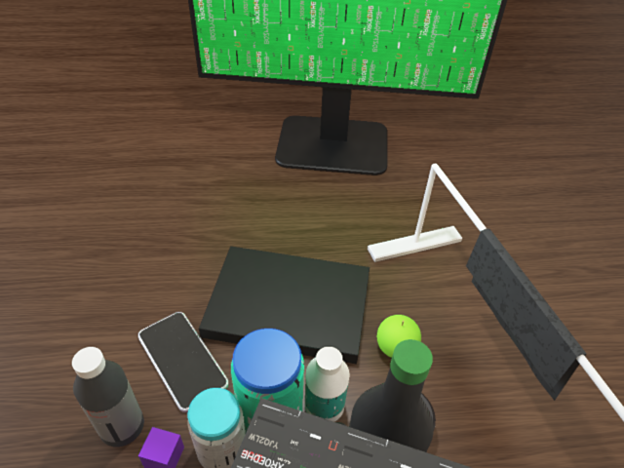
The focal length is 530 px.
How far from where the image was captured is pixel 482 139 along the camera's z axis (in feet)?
3.67

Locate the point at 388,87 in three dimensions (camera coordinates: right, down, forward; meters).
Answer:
(0.140, -0.269, 0.977)

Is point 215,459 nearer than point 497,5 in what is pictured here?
Yes

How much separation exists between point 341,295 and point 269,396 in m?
0.25

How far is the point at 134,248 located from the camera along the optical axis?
87.9 cm

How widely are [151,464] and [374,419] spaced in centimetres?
30.9

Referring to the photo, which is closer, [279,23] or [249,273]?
[249,273]

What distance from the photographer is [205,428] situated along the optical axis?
0.57 m

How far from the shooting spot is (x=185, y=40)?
138.2cm

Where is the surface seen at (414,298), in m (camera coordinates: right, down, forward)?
(0.159, 0.100, 0.824)

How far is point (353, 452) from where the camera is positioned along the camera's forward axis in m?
0.38

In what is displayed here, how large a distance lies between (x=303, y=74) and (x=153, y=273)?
0.44 m

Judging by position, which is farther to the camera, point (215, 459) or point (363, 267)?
point (363, 267)

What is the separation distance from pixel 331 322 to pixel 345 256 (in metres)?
0.15

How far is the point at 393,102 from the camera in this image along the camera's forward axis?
1.21 m

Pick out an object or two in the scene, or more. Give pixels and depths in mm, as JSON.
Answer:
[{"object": "phone", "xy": [181, 359], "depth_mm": 730}, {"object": "box", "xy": [289, 300], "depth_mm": 784}, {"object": "bottle", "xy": [106, 398], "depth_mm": 576}, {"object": "jar", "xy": [267, 371], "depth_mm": 577}]

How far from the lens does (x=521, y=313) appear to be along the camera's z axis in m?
0.64

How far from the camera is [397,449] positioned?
38.5cm
